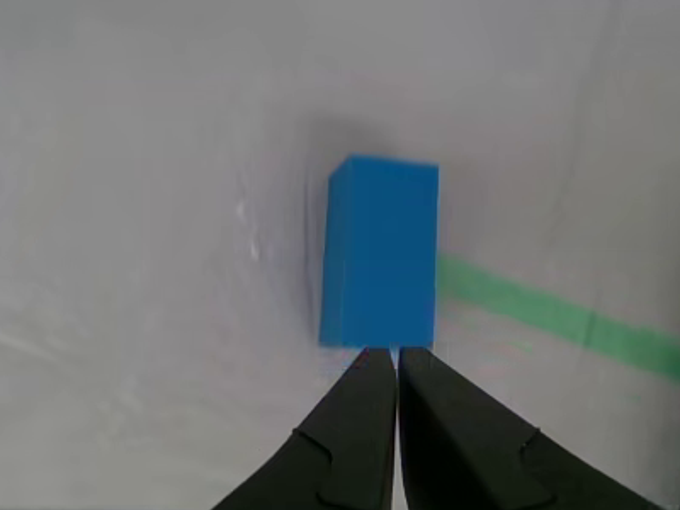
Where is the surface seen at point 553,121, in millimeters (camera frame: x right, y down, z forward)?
(108, -68, 342)

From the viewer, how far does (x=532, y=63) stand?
1.129 ft

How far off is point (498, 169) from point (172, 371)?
0.596 feet

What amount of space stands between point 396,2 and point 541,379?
0.646 feet

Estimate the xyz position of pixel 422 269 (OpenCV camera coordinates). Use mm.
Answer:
(34, 6, 278)

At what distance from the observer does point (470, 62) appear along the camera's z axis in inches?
13.24

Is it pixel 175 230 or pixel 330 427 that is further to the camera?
pixel 175 230

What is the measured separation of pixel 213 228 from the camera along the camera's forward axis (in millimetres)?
296

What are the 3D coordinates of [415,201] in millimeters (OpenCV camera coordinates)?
(31, -22, 282)

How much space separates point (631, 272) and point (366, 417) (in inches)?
11.77

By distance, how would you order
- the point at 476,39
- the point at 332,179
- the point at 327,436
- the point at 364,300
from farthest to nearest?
the point at 476,39, the point at 332,179, the point at 364,300, the point at 327,436

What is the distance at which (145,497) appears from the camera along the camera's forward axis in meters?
0.27

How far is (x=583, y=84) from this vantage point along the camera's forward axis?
34.9 centimetres

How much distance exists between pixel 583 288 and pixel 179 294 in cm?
19.4

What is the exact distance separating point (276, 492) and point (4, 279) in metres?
0.25

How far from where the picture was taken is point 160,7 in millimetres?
307

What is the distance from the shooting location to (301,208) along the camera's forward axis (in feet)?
1.00

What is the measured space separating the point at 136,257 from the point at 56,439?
81 millimetres

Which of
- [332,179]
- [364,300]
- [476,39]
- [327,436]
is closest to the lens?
[327,436]

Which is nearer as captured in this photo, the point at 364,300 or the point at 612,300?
the point at 364,300

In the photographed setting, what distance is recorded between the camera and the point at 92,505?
0.27 meters

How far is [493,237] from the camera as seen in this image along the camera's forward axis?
1.063 feet

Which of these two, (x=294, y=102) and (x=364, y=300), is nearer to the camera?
(x=364, y=300)
